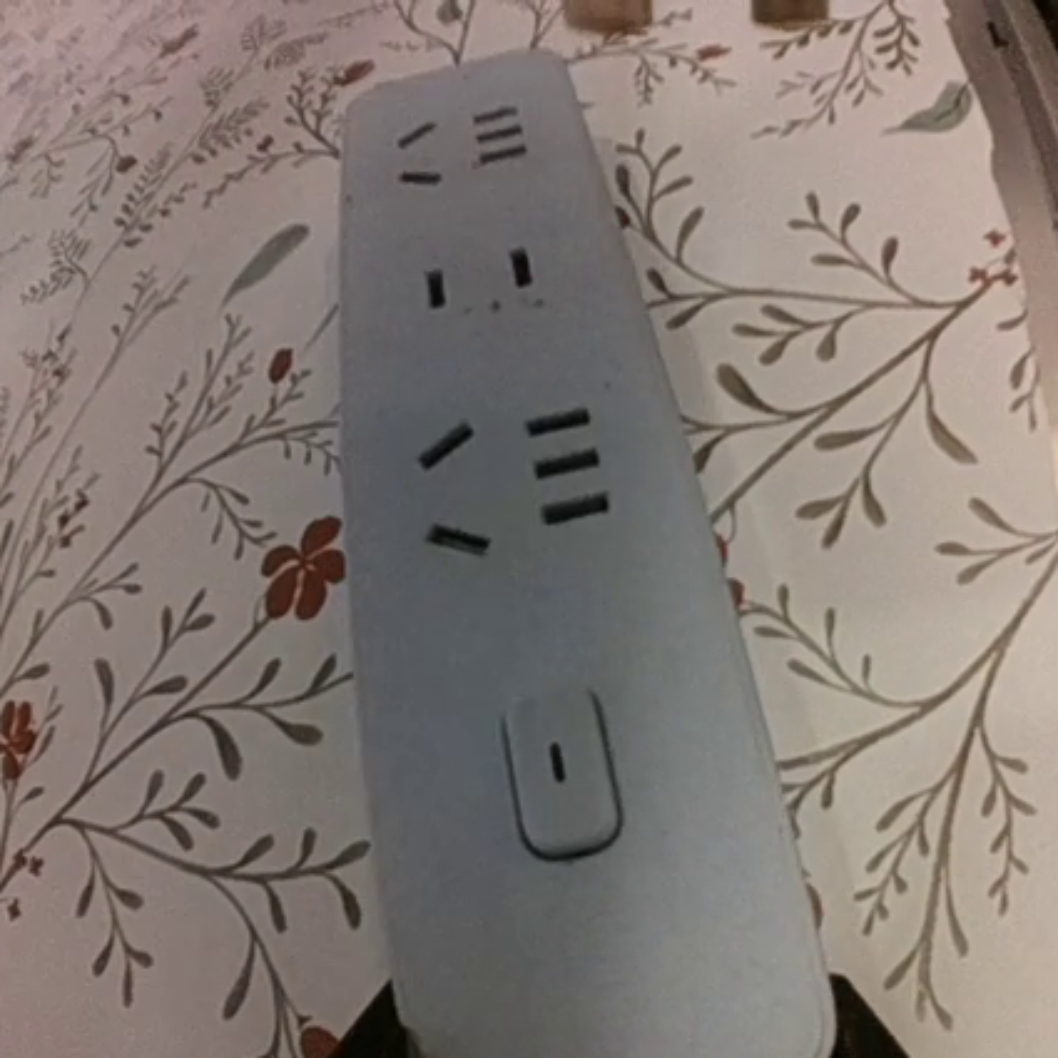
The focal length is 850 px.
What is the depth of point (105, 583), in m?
0.146
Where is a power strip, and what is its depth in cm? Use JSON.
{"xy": [608, 957], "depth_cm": 7.7}
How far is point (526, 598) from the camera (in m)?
0.093
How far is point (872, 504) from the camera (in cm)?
12.2
